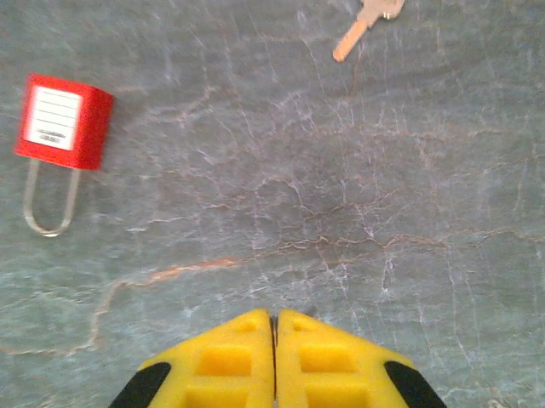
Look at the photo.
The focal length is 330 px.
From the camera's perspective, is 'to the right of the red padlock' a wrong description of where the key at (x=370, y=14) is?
no
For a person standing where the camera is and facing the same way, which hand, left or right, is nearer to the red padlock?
left
